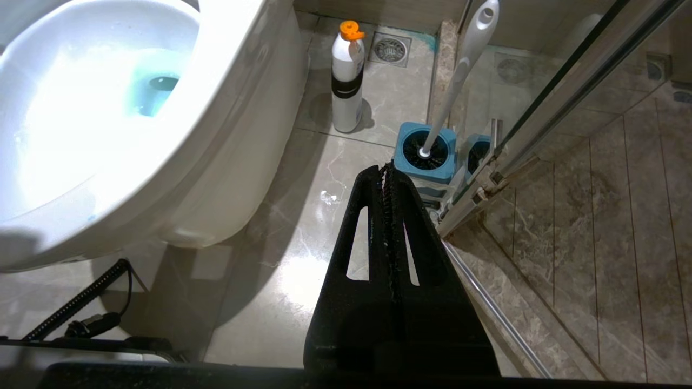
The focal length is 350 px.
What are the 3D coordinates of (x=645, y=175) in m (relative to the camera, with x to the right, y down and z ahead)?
(0.657, -0.040, 0.759)

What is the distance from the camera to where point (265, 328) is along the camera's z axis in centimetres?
64.9

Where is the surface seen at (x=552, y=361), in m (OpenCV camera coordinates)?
(0.351, 0.288, 0.590)

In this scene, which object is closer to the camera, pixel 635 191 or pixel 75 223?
pixel 75 223

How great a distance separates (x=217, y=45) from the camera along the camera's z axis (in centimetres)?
37.9

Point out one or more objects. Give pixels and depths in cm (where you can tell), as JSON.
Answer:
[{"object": "floor drain", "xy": [391, 49], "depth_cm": 91.0}, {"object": "cleaner", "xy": [347, 81], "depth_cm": 65.2}, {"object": "toilet brush", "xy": [457, 76]}, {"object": "glass shower door", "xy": [573, 87]}, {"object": "brush holder", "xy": [424, 154], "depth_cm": 59.5}]

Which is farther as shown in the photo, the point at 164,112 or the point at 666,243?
the point at 666,243

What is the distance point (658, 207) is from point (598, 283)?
0.236 m

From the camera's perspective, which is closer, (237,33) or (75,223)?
(75,223)

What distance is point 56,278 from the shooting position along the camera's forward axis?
0.672 m

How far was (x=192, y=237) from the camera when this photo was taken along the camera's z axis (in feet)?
2.098

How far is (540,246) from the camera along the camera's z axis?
684 millimetres

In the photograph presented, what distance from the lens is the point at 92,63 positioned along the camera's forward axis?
518 millimetres

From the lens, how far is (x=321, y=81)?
0.878 m

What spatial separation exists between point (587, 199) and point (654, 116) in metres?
0.301

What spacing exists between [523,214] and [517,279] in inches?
5.41

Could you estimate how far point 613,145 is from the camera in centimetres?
78.4

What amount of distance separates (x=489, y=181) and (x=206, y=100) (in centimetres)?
33.1
